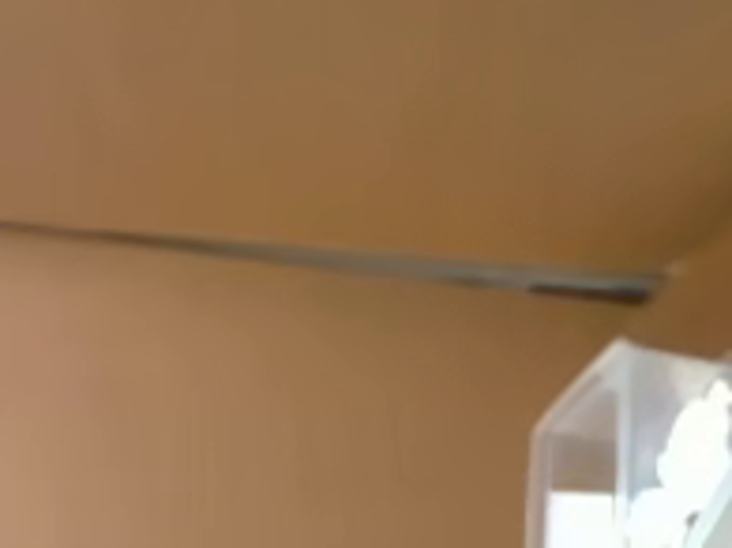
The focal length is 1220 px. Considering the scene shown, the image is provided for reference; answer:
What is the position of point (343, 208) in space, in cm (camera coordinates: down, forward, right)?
(-5.7, 111.3, -1.4)

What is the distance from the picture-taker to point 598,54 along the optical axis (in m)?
0.760

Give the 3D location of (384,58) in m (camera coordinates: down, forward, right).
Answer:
(-0.138, 0.809, 0.016)

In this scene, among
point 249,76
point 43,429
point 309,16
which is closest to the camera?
point 309,16

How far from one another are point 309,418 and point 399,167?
36.5 cm

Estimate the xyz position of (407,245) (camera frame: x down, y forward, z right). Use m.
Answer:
(-0.026, 1.194, 0.044)

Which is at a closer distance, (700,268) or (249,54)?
(249,54)

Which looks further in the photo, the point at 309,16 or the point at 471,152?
the point at 471,152

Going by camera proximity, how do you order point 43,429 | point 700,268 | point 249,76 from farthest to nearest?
point 43,429, point 700,268, point 249,76

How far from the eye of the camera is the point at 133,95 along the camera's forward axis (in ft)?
3.071

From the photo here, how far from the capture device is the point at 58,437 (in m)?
1.251

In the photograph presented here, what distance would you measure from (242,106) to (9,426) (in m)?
0.485

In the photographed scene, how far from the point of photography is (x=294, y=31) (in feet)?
2.612

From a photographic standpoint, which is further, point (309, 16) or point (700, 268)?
point (700, 268)

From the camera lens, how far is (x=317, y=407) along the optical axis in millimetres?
1265

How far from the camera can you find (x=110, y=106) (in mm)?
958

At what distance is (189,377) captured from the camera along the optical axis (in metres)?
1.272

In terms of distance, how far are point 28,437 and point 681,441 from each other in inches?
25.76

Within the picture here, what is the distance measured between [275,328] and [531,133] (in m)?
0.477

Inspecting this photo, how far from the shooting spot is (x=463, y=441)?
125.7 cm

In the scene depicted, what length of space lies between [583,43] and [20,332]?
0.731 metres

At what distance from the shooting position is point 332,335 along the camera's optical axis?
128.8cm

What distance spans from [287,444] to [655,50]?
0.648 m
